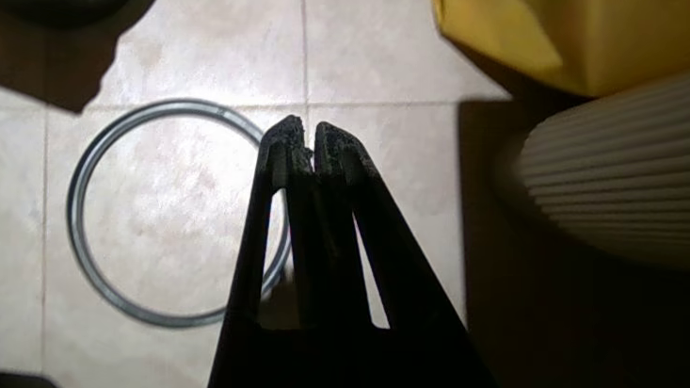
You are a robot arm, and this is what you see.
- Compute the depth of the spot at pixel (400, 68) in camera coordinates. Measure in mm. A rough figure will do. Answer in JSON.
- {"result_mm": 728}
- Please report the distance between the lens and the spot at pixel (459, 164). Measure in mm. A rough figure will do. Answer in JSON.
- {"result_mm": 732}
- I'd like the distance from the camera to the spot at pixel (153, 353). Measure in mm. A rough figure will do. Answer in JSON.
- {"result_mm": 662}
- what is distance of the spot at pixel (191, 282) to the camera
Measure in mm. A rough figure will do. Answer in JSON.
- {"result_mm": 674}
